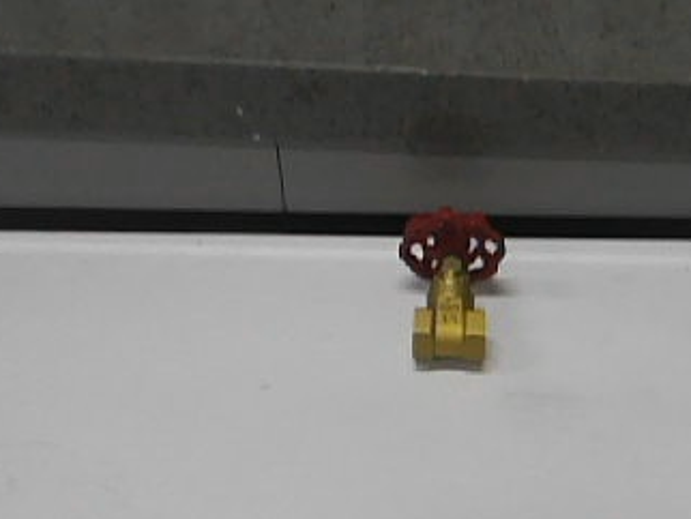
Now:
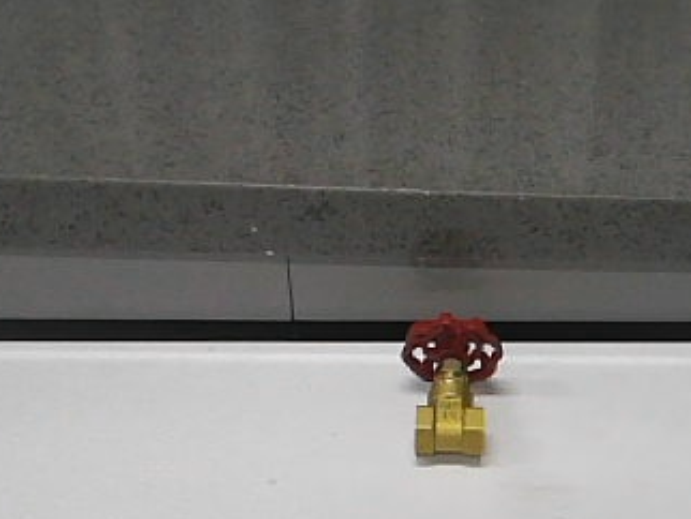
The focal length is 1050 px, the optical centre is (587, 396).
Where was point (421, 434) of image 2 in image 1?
[419, 338]
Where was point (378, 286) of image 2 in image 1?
[374, 174]
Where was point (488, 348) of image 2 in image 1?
[490, 245]
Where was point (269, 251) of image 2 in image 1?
[256, 136]
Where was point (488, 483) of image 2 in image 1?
[489, 391]
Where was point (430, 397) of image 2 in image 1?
[429, 298]
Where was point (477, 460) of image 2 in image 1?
[478, 365]
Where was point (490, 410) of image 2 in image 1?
[492, 312]
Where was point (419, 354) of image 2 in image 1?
[418, 251]
